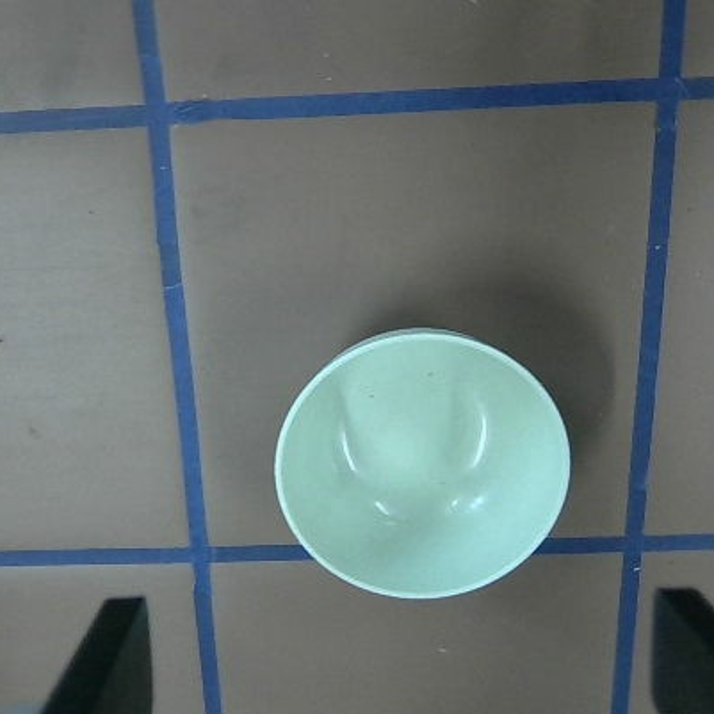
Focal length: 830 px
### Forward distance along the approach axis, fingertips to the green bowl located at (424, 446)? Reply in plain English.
About 27 cm along the axis.

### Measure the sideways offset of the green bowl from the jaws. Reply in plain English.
Best guess: 3 cm to the right.

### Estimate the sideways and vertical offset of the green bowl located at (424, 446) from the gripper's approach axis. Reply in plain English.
Move 3 cm to the right and 4 cm down.

